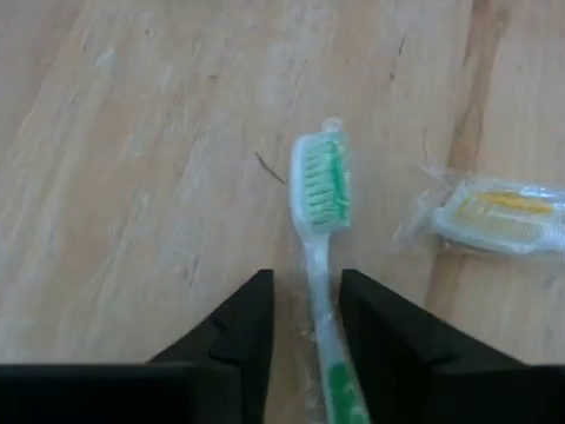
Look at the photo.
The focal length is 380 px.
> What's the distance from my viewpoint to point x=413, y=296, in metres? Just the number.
0.107
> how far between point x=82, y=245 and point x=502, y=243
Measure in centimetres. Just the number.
12.0
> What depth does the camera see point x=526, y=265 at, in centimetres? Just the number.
11.0
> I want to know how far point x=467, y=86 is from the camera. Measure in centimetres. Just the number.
12.5
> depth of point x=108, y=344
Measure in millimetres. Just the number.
101
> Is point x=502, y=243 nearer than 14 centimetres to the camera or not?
yes
